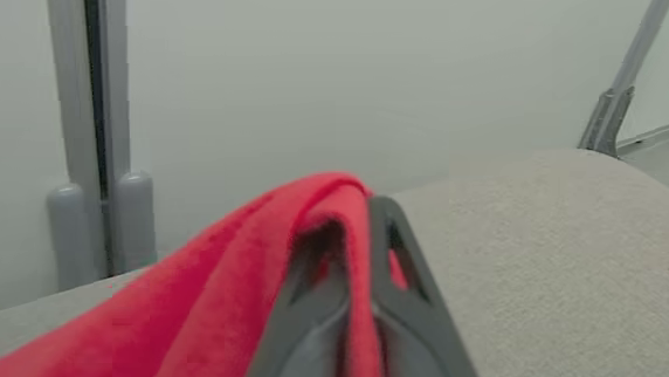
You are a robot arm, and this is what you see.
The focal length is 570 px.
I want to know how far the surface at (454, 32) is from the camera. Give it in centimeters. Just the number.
83.3
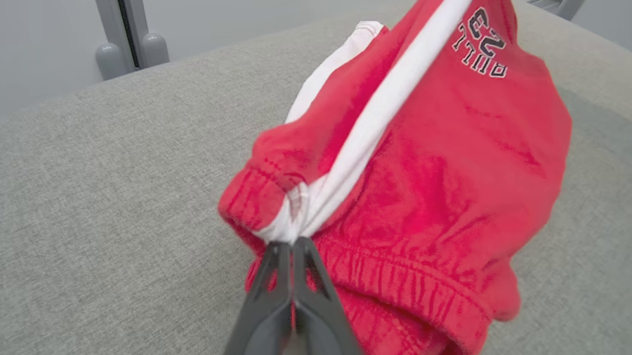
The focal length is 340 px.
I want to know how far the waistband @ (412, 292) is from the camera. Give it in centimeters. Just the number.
11.7
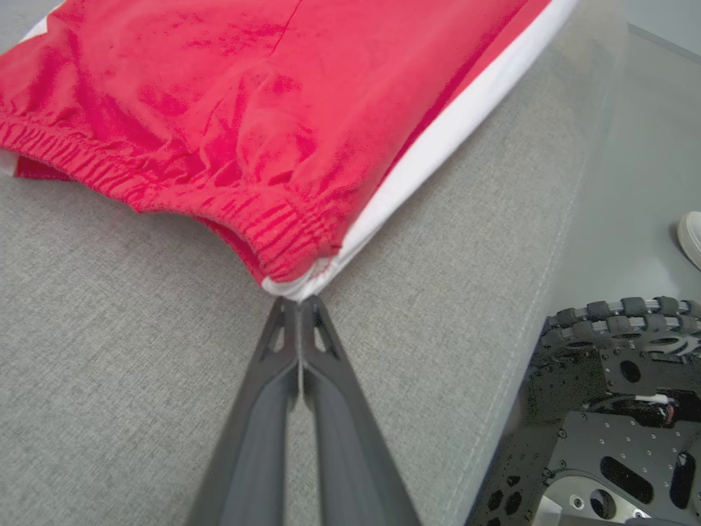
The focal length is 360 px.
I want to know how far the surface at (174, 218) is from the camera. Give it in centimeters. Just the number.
17.1
